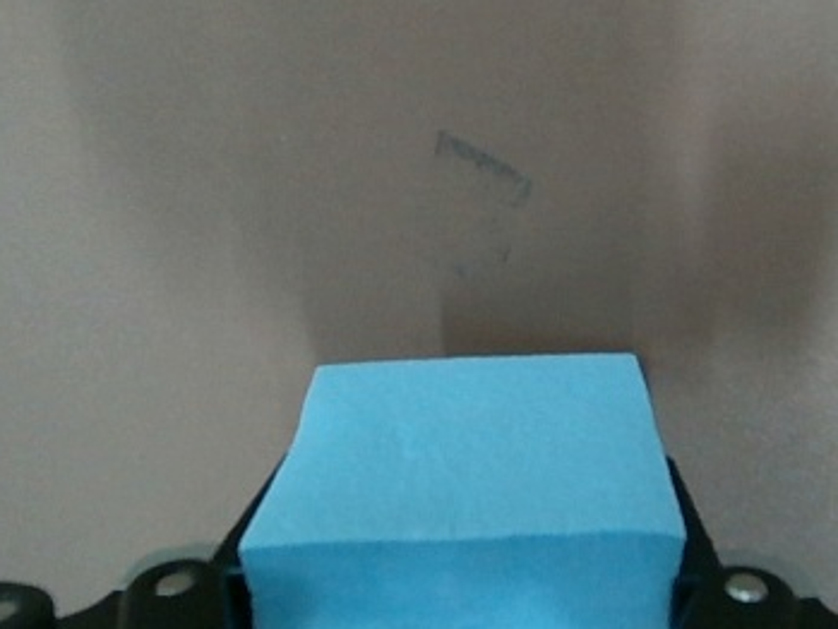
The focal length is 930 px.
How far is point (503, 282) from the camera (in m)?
0.18
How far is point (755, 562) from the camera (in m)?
0.18
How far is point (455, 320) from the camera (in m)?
0.18
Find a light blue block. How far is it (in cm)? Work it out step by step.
Position in the image: (464, 543)
Opposite edges: (241, 552), (680, 552)
Apparent size = 680 - 241 = 439 px
Physical size ≈ 5.6 cm
Depth = focal length × physical size / apparent size = 930 × 5.6 / 439 = 11.9 cm
